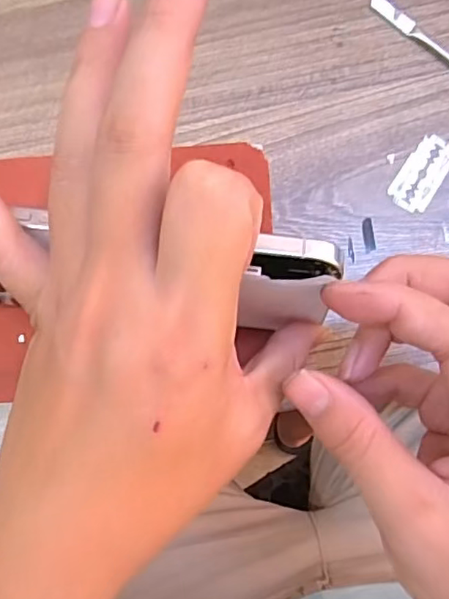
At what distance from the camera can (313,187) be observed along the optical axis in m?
0.321

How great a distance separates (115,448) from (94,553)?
1.52 inches

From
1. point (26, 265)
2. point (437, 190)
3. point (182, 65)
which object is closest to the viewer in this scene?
point (182, 65)

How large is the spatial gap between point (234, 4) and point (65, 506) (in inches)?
10.98

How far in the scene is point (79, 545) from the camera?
0.599ft

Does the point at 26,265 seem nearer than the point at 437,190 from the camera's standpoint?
Yes

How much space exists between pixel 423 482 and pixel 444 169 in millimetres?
186

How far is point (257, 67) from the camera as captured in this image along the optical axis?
330 mm

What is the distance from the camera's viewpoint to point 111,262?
17.3cm

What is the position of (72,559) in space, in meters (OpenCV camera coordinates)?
(-0.049, 0.084, 0.184)

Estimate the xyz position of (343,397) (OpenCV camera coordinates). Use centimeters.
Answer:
(4.4, 3.7, 21.2)

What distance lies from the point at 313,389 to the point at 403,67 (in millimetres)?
205

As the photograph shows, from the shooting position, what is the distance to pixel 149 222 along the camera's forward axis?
0.171 meters

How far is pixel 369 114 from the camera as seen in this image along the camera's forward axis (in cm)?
32.5

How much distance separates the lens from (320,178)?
0.321 metres

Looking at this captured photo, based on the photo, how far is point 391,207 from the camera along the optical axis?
317 mm

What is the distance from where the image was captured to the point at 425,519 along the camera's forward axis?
0.190 m

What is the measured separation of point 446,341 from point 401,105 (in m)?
0.178

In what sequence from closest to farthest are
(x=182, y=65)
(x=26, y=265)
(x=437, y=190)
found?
(x=182, y=65) < (x=26, y=265) < (x=437, y=190)

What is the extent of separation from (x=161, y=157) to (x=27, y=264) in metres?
0.061

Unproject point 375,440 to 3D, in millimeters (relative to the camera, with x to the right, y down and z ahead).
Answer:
(54, 51, 204)
